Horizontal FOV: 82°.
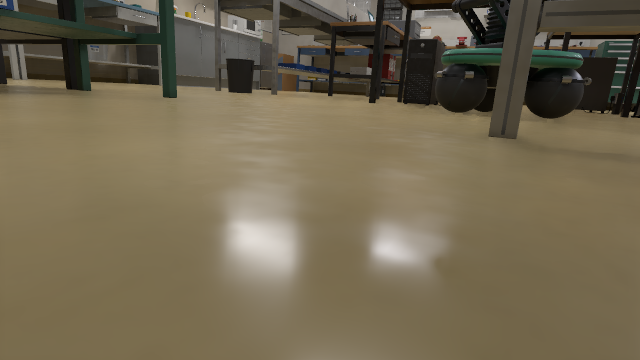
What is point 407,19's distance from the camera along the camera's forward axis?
2.791 metres

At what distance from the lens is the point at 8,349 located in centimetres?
8.7

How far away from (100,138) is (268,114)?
50.5 cm

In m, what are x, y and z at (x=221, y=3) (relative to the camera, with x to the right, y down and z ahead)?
(-0.876, -1.569, 3.255)

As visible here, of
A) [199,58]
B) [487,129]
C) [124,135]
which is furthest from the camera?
[199,58]

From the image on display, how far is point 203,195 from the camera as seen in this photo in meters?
0.216

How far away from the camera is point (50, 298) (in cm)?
10.8

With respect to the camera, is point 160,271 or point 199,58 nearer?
point 160,271

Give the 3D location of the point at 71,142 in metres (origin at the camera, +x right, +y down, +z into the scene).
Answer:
(-0.246, -0.037, 0.362)

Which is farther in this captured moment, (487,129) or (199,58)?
(199,58)

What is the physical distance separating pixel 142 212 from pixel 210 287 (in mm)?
85

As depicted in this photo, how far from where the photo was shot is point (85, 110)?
2.324 feet

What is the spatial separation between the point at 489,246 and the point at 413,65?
2.446m

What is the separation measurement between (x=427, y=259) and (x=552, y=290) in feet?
0.143

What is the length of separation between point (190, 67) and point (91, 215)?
5503mm

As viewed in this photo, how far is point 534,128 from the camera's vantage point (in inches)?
36.10

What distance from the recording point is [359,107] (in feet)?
5.127

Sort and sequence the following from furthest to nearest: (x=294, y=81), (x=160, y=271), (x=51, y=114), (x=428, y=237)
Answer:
1. (x=294, y=81)
2. (x=51, y=114)
3. (x=428, y=237)
4. (x=160, y=271)

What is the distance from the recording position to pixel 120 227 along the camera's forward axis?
0.534 feet

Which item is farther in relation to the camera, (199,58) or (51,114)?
(199,58)

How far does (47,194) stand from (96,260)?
0.100 metres

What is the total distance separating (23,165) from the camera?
26.2cm

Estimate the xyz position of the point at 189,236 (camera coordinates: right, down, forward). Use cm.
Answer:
(-5.6, 2.4, 15.7)
